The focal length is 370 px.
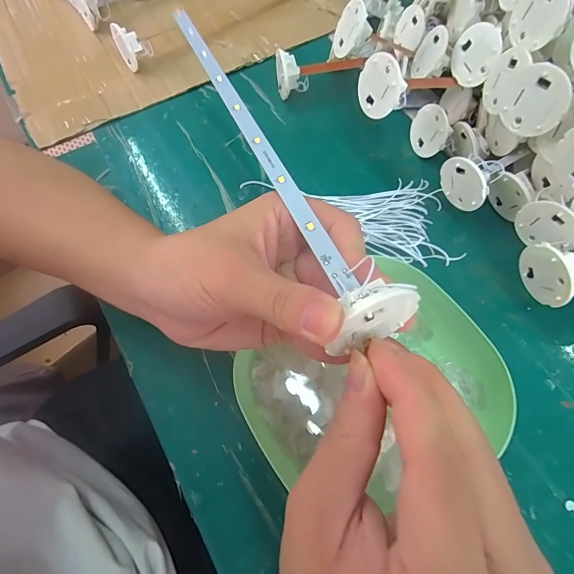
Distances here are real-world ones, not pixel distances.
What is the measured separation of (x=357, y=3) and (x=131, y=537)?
47.3 cm

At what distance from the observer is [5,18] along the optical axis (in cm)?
39.7

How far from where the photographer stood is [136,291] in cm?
17.9

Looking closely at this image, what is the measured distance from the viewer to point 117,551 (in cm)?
30.8

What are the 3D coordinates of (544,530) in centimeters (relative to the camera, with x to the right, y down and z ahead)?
(14.2, 13.5, 20.5)

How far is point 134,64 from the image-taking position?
351 millimetres

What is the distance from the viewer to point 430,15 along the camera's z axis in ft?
0.969

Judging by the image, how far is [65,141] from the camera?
328 mm

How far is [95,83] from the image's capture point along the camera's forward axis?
36.0 cm

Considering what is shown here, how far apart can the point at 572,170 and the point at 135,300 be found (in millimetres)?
230

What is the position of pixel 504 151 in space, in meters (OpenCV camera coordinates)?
(0.159, -0.100, 0.273)

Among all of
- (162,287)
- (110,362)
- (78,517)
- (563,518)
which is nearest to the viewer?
(162,287)

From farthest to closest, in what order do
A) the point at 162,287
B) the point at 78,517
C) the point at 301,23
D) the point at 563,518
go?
the point at 301,23, the point at 78,517, the point at 563,518, the point at 162,287

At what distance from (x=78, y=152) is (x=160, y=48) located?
0.453 ft

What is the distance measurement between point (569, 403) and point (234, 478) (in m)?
0.212

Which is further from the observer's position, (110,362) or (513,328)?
(110,362)

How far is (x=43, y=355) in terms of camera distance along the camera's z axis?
683 millimetres

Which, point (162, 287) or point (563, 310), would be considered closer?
point (162, 287)

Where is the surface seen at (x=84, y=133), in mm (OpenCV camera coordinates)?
(-181, -137, 332)

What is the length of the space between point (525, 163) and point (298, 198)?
194 mm

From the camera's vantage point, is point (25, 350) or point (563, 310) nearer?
point (563, 310)

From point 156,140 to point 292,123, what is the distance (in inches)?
4.93

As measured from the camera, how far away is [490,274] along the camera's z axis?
269mm
